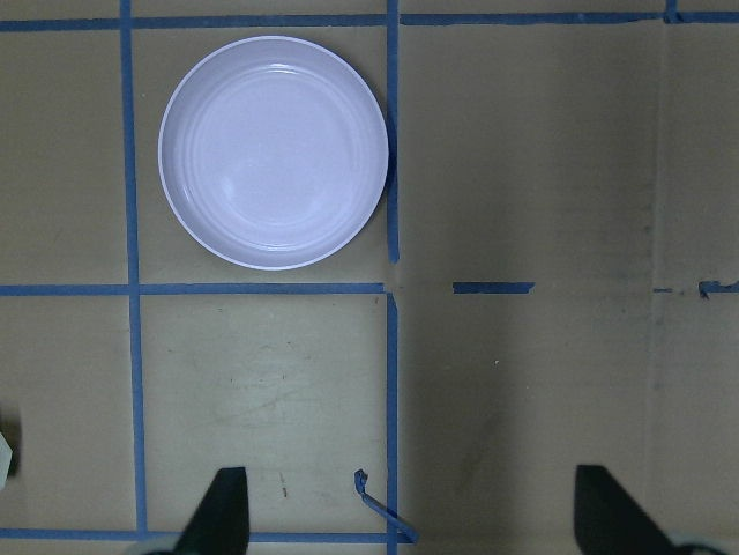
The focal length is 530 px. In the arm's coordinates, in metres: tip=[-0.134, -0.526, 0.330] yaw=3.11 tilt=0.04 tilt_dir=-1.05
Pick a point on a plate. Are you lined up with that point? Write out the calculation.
Plate: at (273, 133)
Spot straight below the gripper: (394, 316)
Error right in the image ~ -0.108 m
Error up in the image ~ 0.168 m
Image right, in the arm's axes = (cos(yaw), sin(yaw)) = (cos(3.11), sin(3.11)) = (-1.000, 0.032)
Image up, in the arm's axes = (-sin(yaw), cos(yaw)) = (-0.032, -1.000)
Move = error right * image right + error up * image up = -0.108 * (-1.000, 0.032) + 0.168 * (-0.032, -1.000) = (0.103, -0.171) m
Goal = tip + move = (-0.134, -0.526) + (0.103, -0.171) = (-0.031, -0.697) m
Length of the move = sqrt(0.103**2 + (-0.171)**2) = 0.200 m
Lined up (within 0.02 m)? 0.200 >= 0.02, so no
